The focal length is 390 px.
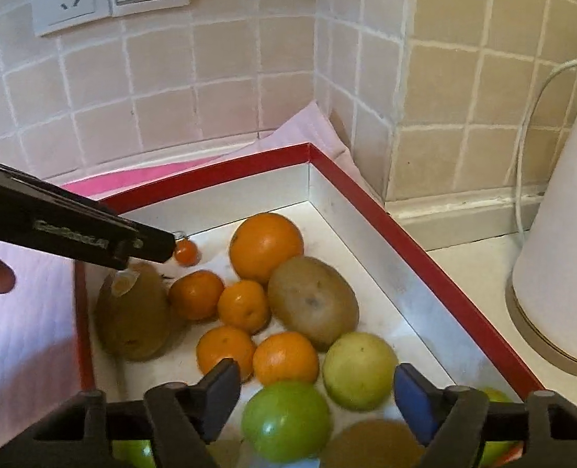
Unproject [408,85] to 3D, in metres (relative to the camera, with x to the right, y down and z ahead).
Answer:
(0.095, -0.123, 0.288)

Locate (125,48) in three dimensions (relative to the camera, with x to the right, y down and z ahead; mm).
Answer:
(-186, -212, 373)

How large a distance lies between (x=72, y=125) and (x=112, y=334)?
29.6 cm

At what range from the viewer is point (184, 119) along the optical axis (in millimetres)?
448

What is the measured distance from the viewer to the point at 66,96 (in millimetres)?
379

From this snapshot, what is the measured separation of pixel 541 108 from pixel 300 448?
1.283 ft

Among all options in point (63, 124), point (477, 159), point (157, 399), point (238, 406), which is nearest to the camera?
point (157, 399)

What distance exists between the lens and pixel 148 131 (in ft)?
1.446

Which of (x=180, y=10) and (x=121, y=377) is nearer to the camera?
(x=121, y=377)

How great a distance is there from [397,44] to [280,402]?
0.898ft

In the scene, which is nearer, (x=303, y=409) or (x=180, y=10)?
(x=303, y=409)

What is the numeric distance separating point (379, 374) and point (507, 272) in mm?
244

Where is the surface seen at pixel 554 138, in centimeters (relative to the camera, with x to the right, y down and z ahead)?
(30.0, -12.0, 35.9)

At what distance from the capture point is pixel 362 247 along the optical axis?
313 mm

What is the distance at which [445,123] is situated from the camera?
1.045ft

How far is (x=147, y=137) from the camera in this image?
0.445 metres

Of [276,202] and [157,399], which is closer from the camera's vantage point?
[157,399]

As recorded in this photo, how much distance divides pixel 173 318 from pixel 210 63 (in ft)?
0.974

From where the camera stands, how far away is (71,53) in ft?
1.156

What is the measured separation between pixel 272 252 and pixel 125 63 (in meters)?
0.294

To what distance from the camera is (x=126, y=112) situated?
16.43 inches

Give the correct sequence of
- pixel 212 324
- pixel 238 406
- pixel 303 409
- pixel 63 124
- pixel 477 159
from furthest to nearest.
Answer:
pixel 63 124 > pixel 477 159 > pixel 212 324 > pixel 238 406 > pixel 303 409

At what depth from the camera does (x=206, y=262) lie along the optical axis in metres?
0.333
